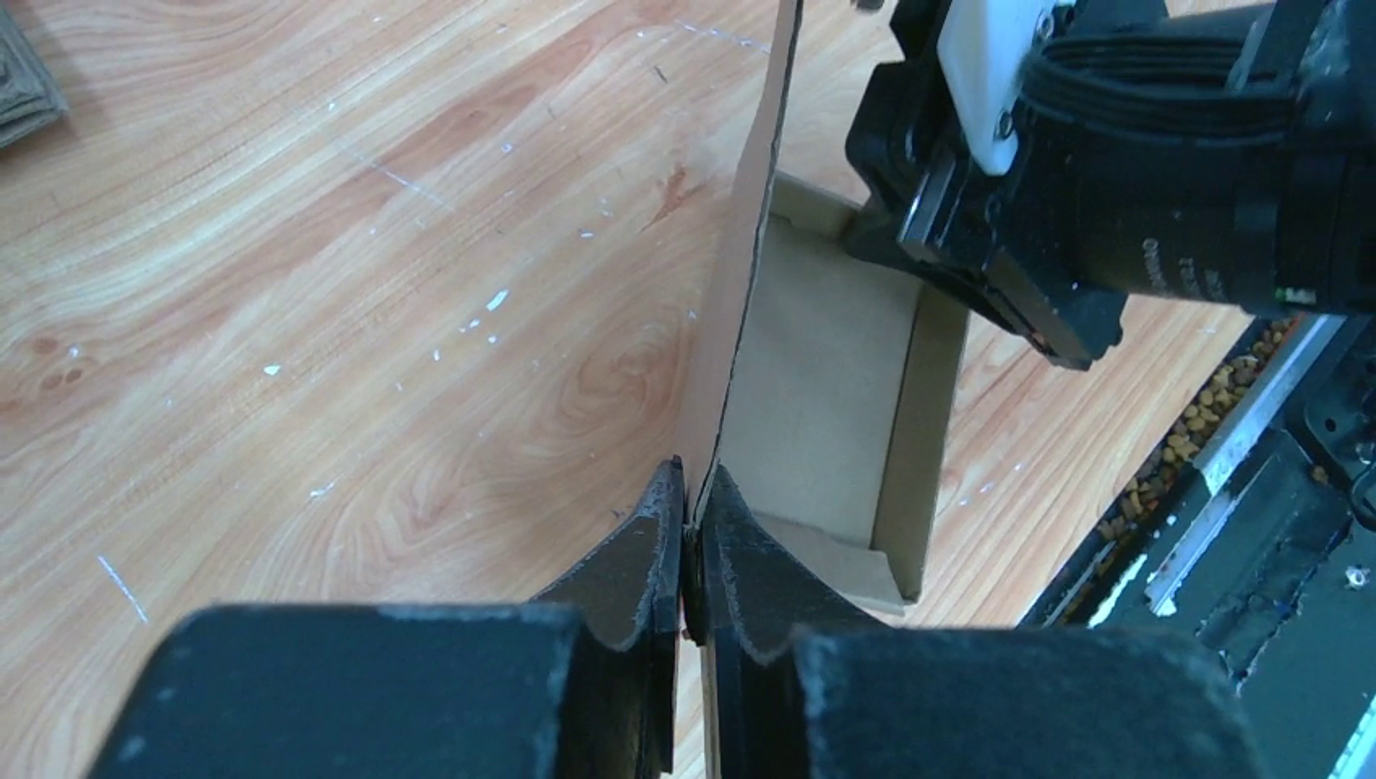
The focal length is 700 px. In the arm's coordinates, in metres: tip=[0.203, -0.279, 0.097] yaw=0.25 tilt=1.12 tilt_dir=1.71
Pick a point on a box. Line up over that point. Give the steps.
Box: at (818, 390)
Spot straight below the gripper: (636, 502)
Offset right in the image: about 0.064 m
Offset up in the image: about 0.041 m
Image right, in the arm's axes = (cos(yaw), sin(yaw)) = (cos(0.25), sin(0.25)) = (0.969, 0.247)
Image up, in the arm's axes = (-sin(yaw), cos(yaw)) = (-0.247, 0.969)
Move = offset right * image right + offset up * image up = 0.064 * (0.969, 0.247) + 0.041 * (-0.247, 0.969) = (0.052, 0.056) m
Goal = tip + move = (0.203, -0.279) + (0.052, 0.056) = (0.255, -0.223) m
Length of the move = sqrt(0.052^2 + 0.056^2) = 0.076 m
Lined up before moving (within 0.02 m)? 0.076 >= 0.02, so no
